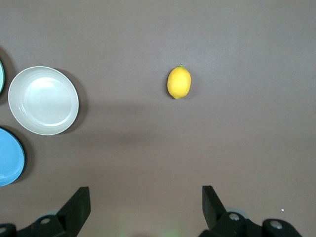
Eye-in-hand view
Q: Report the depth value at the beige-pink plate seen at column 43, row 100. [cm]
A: 56.3 centimeters
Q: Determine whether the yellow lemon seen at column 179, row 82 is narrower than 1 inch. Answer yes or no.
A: No
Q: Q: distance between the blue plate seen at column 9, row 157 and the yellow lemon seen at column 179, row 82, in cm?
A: 57.0 centimeters
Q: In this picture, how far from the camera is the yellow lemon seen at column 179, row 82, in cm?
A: 50.0 centimeters
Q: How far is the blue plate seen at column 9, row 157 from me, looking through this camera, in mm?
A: 593 millimeters
